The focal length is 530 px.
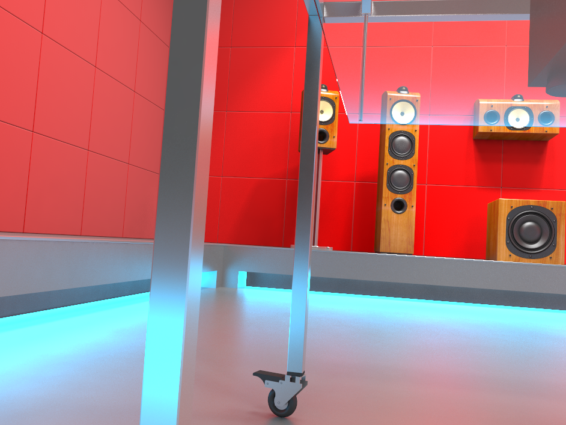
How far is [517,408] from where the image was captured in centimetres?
97

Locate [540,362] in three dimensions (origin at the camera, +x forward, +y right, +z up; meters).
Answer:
(1.43, 0.69, -0.40)

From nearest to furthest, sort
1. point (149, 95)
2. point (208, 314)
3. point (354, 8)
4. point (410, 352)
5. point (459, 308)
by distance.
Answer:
point (354, 8) < point (410, 352) < point (208, 314) < point (459, 308) < point (149, 95)

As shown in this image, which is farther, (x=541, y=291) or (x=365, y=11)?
(x=541, y=291)

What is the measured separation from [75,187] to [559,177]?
309cm

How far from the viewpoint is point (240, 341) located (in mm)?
1476

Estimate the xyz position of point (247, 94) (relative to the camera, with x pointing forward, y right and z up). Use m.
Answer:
(4.02, -0.27, 0.89)

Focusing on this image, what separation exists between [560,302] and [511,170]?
103cm

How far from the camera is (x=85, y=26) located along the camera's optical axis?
3.04 m

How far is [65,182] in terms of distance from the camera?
2.93 m

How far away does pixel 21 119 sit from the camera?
2.56 metres

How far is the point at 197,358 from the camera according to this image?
48.5 inches

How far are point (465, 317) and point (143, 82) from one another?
267 centimetres

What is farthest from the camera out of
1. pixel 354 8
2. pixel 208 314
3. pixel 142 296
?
pixel 142 296

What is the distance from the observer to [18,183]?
257cm

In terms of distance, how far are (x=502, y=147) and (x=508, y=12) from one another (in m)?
3.49

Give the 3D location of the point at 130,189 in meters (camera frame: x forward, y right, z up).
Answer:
(3.66, -1.05, 0.16)

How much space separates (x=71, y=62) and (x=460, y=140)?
2.54m

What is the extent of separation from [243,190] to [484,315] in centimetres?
205

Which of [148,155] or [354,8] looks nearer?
[354,8]

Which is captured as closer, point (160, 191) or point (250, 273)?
point (160, 191)

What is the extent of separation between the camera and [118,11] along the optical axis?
11.1ft

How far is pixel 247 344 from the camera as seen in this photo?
144 cm
